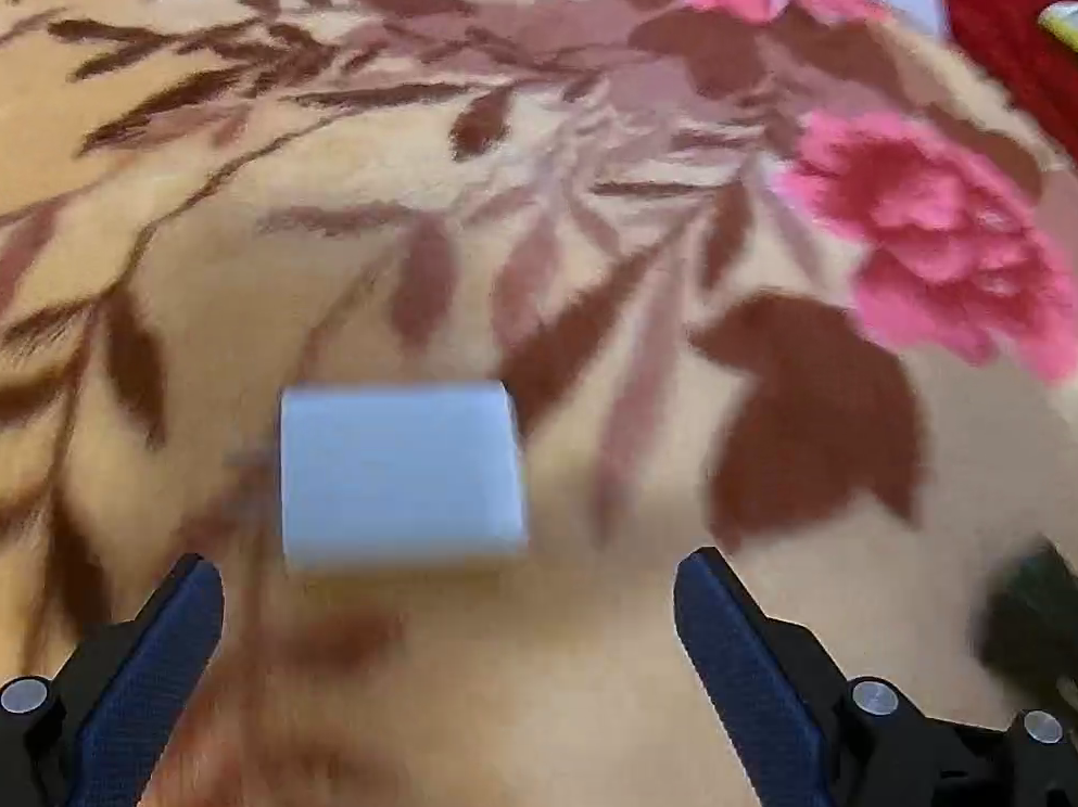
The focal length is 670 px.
Ranking the floral blanket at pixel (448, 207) and the white charger block by distance from the camera, which comes out farther? the floral blanket
Any idea how wide the white charger block is? approximately 5.2 centimetres
